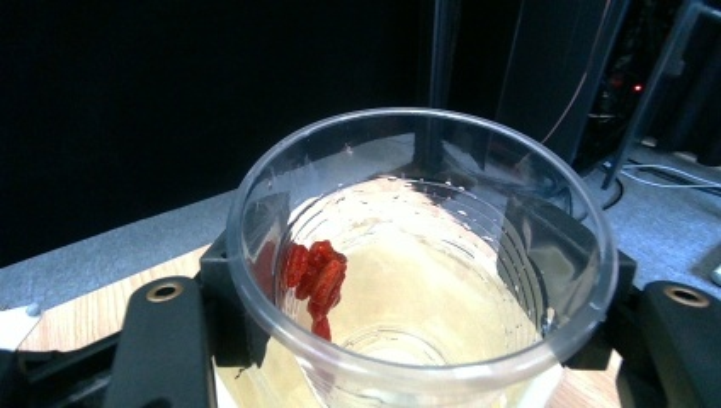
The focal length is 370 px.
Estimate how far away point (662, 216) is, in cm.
136.0
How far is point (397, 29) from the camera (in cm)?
124.1
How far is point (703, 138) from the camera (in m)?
1.563
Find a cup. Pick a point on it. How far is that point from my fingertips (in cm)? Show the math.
Where the fingertips would meet: at (389, 225), depth ≈ 11.2 cm
Cup: at (456, 216), depth ≈ 13.3 cm
Ahead = object depth - fingertip depth = 13.3 - 11.2 = 2.1 cm
Right of the fingertips ≈ 2.6 cm
Down from the fingertips ≈ -0.2 cm
Distance = √(ahead² + right² + down²) = √(2.1² + 2.6² + (-0.2)²) = 3.3 cm
